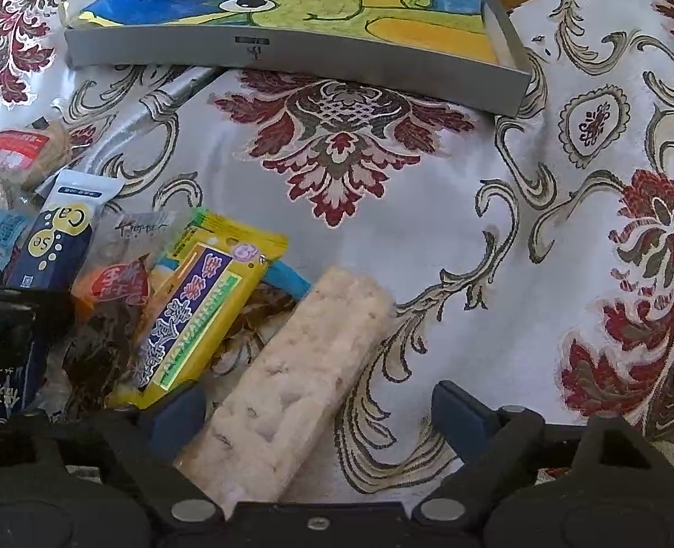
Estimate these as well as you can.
(1) Give me the depth of the spot at pixel (339, 119). Use cm. Return JSON.
Solution: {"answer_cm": 24.4}
(2) What's the camera depth reading for the spot at pixel (424, 157), in cm? Return JSON.
Solution: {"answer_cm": 23.2}
(3) What distance is the spot at pixel (611, 431) from the camera at, in cm? Return JSON.
Solution: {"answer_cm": 7.4}
(4) What is the distance between the camera and the spot at pixel (497, 216), in cm? Return JSON.
Solution: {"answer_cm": 22.4}
(5) Which of these two is further from the camera: the spot at pixel (106, 390), the spot at pixel (344, 28)? Return JSON.
Solution: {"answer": "spot at pixel (344, 28)"}
(6) Give the depth of the spot at pixel (180, 181) relative to the camera. Use cm. Return JSON.
Solution: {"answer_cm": 23.1}
(7) Between the spot at pixel (424, 157) and the spot at pixel (611, 431), how far is it, in cm? Return JSON.
Solution: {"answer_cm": 18.8}
